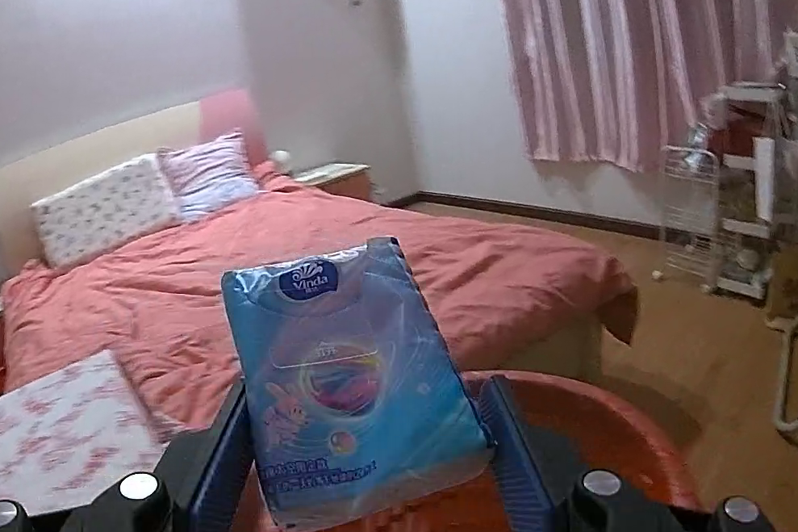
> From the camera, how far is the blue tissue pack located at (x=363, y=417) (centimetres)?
About 10.2 centimetres.
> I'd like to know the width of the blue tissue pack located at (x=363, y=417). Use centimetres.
About 4.6 centimetres.
